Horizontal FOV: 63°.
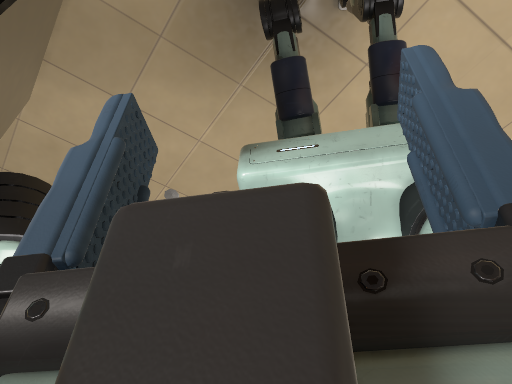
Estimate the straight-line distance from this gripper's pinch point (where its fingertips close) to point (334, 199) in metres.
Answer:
0.495

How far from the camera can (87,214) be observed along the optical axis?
0.110 meters

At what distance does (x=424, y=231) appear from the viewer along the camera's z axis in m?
0.585

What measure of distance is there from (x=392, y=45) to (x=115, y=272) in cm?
82.4

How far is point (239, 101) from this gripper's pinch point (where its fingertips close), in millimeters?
1351

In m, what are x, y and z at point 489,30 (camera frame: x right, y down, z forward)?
(0.720, -0.498, 1.276)

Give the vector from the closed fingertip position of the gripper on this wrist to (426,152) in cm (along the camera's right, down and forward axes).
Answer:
(4.5, 2.1, -3.5)

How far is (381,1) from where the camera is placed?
2.613 feet

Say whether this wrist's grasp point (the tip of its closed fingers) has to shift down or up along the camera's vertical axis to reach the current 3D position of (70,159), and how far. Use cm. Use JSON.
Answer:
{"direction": "down", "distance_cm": 2.3}

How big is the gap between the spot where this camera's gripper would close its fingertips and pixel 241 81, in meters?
1.309

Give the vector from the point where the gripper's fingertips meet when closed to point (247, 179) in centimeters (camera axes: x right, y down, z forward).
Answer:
(-1.7, 1.4, 47.1)

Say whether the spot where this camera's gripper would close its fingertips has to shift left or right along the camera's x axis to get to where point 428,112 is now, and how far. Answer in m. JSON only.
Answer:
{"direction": "right", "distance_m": 0.043}

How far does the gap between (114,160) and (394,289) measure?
0.092 m

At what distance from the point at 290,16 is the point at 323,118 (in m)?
0.724

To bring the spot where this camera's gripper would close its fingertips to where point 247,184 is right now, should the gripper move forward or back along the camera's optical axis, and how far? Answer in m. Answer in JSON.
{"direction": "forward", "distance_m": 0.476}

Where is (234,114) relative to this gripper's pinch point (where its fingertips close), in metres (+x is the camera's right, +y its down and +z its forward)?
(-0.083, -0.250, 1.357)

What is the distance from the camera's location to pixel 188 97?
146.5 cm

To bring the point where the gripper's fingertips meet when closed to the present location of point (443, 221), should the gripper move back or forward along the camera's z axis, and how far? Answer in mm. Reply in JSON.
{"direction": "back", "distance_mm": 42}

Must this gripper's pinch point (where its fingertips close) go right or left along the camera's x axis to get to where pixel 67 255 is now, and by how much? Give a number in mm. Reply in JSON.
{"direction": "left", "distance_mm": 50}

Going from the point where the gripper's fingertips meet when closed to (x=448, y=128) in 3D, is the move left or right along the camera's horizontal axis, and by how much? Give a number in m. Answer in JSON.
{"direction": "right", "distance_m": 0.045}
